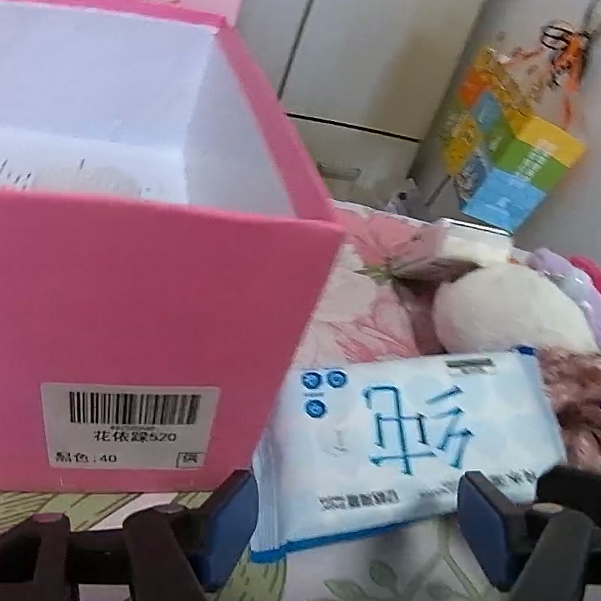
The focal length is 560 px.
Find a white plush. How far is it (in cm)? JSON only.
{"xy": [501, 308], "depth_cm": 26.2}
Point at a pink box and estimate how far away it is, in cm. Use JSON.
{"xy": [92, 261], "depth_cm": 10.7}
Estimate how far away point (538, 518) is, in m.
0.107
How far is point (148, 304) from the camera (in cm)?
12.0
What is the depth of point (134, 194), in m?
0.317
